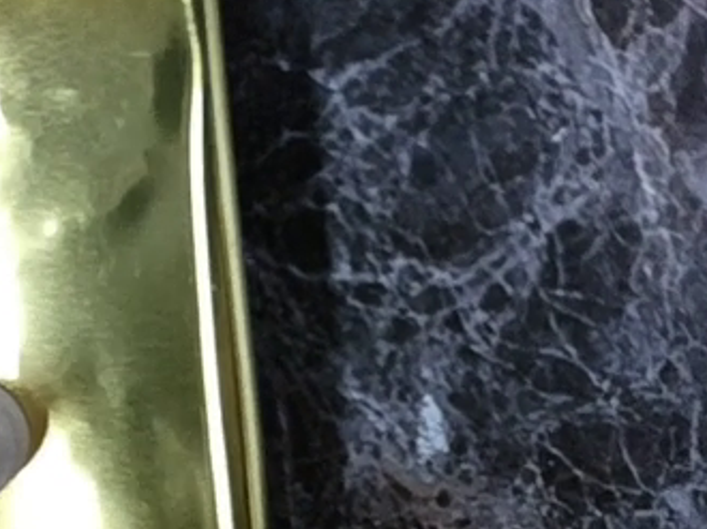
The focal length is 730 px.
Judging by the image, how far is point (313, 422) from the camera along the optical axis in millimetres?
96

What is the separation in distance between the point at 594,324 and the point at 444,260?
0.073 ft

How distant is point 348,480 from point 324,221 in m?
0.04

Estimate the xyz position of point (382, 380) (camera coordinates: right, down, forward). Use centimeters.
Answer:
(0.4, 1.5, 9.5)

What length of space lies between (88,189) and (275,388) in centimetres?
3.6

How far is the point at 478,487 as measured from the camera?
9.6 centimetres

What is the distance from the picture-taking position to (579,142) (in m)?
0.09

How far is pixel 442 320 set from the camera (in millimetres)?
94

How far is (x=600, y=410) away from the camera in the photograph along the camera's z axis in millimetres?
95

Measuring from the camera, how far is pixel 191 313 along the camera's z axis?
92mm

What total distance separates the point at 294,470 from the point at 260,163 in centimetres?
4.1

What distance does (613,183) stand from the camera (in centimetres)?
9.2

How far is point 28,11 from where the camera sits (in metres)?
0.09

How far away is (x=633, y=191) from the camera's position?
0.303ft

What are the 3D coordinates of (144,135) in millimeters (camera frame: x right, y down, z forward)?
(-27, -16, 91)

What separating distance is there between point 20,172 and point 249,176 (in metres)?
0.03

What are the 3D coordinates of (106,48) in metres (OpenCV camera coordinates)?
(-0.033, -0.028, 0.090)

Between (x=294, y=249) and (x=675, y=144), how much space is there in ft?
0.17
